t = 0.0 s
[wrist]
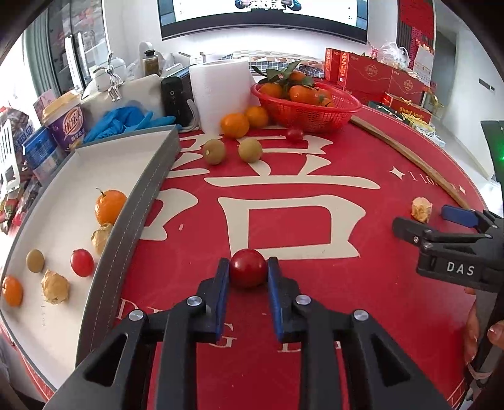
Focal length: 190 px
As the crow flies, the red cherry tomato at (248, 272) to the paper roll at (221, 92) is 8.3 inches.
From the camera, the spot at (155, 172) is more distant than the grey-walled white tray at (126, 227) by 1.6 inches.
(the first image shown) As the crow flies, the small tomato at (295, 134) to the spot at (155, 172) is 6.4 inches.
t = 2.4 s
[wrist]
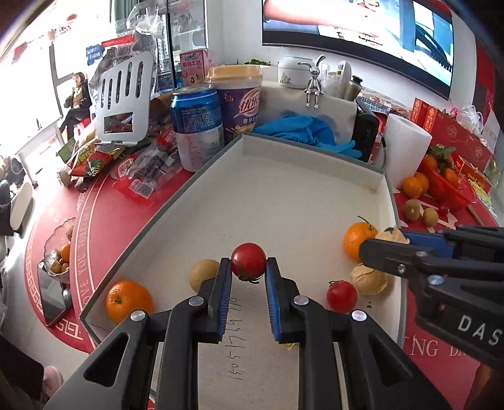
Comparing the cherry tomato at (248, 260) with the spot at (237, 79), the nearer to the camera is the cherry tomato at (248, 260).
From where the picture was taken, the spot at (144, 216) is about 7.8 inches away.
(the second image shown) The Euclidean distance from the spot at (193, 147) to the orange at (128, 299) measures 7.1 inches.
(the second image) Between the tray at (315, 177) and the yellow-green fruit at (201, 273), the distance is 7.3 inches.
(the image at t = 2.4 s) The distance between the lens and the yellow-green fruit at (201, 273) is 4.9 inches.
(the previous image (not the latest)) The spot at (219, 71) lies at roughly 7.1 inches from the camera.
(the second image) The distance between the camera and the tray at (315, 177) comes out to 9.3 inches.
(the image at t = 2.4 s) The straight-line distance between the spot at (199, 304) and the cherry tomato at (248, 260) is 1.7 inches.
